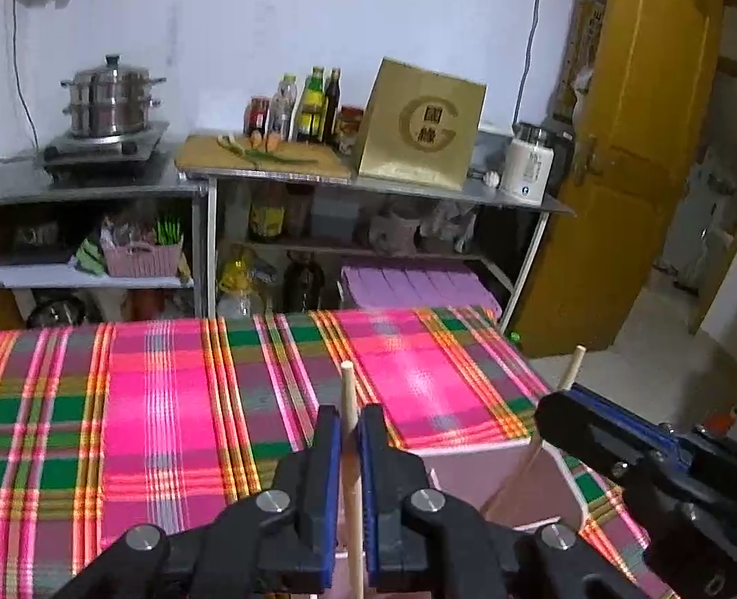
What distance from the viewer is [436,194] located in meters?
1.09

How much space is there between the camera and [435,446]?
1.288 ft

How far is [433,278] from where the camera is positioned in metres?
1.51

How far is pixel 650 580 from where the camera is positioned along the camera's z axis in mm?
265

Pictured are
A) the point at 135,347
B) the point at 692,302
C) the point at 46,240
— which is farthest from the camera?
the point at 692,302

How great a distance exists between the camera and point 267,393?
16.12 inches

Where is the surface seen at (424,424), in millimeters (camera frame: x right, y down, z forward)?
(57, 127, 414)

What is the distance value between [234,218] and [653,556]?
1.39 meters

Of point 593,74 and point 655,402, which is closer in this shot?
point 593,74

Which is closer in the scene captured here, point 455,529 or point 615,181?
point 455,529

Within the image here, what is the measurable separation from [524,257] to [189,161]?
3.535 feet

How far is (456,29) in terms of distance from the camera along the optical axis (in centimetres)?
127.8

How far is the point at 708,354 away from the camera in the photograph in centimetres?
222.3

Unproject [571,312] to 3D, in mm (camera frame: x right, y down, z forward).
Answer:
(871, 51, 1663)

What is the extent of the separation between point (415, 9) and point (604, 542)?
1.52 m

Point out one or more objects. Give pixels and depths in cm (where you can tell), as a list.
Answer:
- steamer pot (113, 101): 85.6 cm
- yellow door (642, 145): 131.5 cm
- plaid-covered table (79, 420): 31.5 cm
- white kettle (529, 166): 115.3 cm
- gold box (422, 125): 100.6 cm
- wooden chopstick (352, 496)

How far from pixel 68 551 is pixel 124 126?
41.24 inches

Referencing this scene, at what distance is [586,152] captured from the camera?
4.098ft
